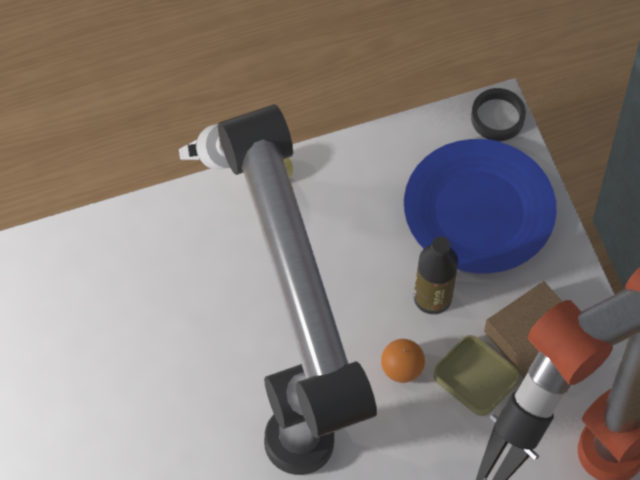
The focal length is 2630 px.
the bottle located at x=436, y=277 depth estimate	14.1 feet
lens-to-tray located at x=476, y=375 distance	14.3 feet
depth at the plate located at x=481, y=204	14.8 feet
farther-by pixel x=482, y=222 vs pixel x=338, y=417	2.2 feet
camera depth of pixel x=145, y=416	14.2 feet
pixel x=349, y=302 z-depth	14.5 feet
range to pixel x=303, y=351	12.8 feet
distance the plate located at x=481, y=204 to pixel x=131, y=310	2.1 feet
